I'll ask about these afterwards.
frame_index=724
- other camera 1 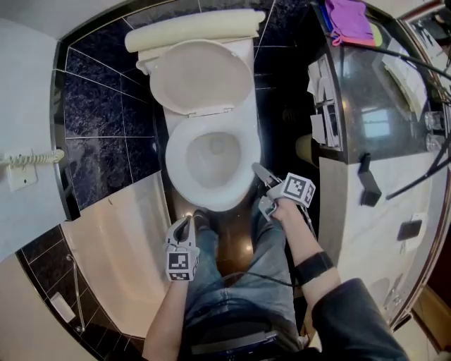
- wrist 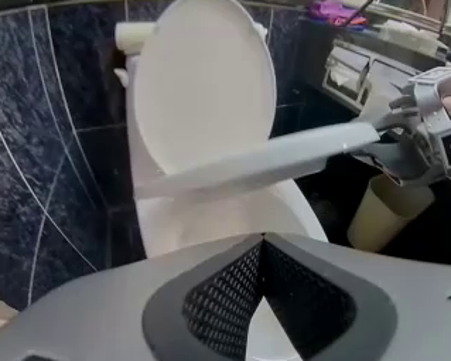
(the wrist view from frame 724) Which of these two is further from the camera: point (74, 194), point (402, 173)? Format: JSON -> {"result": "point (74, 194)"}
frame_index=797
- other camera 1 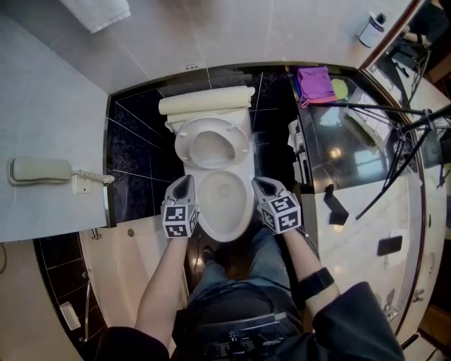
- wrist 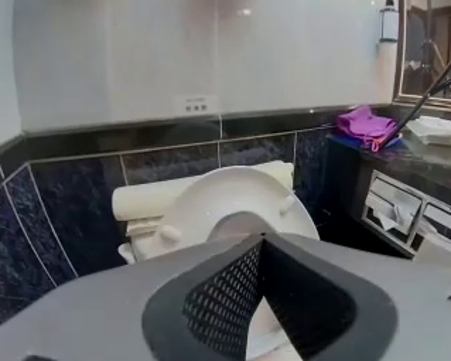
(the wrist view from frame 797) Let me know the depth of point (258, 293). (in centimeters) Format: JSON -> {"result_cm": 11.3}
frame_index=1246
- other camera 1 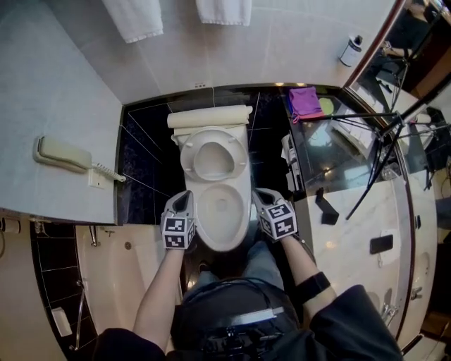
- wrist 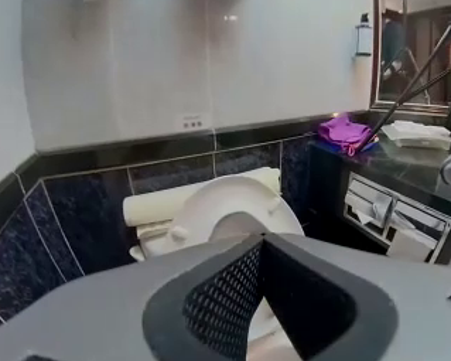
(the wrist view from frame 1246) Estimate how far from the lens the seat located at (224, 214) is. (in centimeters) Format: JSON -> {"result_cm": 45.4}
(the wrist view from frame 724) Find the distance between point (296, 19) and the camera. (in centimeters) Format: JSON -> {"result_cm": 59.0}
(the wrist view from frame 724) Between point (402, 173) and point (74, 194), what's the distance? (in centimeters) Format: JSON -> {"result_cm": 79.8}
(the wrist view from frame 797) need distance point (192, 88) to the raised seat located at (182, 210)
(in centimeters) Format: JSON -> {"result_cm": 26.8}
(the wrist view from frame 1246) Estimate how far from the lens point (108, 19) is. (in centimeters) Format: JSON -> {"result_cm": 37.4}
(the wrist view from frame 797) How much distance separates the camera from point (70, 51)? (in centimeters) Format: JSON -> {"result_cm": 34.6}
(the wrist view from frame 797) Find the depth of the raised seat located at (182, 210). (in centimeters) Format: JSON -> {"result_cm": 36.0}
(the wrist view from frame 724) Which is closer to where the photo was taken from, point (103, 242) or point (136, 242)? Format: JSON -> {"result": "point (103, 242)"}
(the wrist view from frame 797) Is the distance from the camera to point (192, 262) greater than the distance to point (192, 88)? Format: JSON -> {"result": false}
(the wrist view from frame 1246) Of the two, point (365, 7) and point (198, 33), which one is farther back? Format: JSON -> {"result": "point (365, 7)"}
